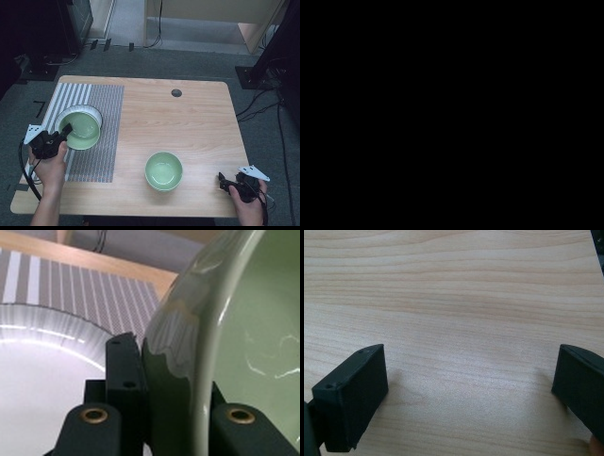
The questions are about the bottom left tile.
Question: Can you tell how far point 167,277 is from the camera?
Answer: About 0.497 metres from the camera.

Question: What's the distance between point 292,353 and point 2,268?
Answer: About 0.303 metres apart.

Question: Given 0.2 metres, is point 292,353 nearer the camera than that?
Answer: yes

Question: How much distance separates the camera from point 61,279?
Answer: Maybe 0.380 metres.

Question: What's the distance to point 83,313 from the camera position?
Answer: The camera is 0.345 metres from point 83,313.

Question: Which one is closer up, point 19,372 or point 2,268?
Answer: Point 19,372, I think.

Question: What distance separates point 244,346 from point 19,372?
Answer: Somewhere around 0.167 metres.

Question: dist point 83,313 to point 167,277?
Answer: About 0.189 metres apart.

